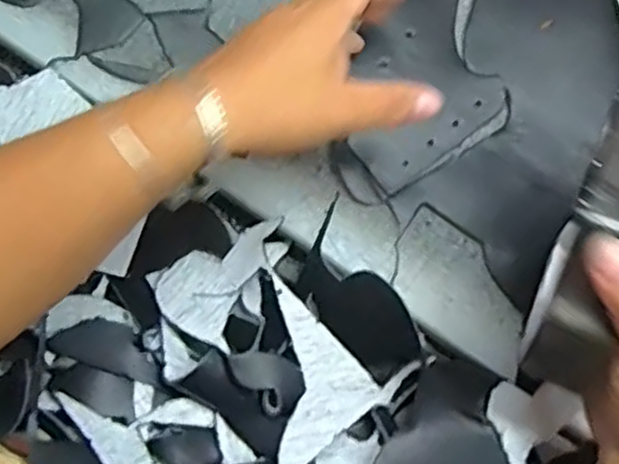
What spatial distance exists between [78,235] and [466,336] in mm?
235

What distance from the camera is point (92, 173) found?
0.301 meters

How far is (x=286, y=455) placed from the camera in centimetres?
39.2

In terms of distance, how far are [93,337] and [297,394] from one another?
0.120m

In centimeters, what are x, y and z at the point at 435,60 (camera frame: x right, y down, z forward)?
(7.9, -10.9, 45.1)

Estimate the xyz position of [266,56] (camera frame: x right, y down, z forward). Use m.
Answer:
(-0.021, -0.084, 0.331)

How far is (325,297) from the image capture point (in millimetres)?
433

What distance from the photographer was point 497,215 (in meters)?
0.444

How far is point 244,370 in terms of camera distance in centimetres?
40.1

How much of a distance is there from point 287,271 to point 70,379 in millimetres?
146

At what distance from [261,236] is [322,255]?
37 mm

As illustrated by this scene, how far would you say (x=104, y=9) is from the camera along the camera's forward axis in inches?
17.27

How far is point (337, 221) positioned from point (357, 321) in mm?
61

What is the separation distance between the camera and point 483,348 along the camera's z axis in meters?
0.429

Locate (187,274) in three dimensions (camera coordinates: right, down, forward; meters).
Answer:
(-0.074, 0.024, 0.430)

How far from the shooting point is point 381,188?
43.5 centimetres

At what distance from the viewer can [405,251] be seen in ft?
1.418

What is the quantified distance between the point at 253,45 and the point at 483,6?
193 mm
